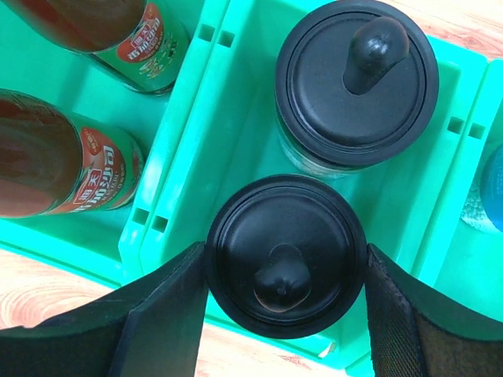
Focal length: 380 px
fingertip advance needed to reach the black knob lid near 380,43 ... 0.5 inches
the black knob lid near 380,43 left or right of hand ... right
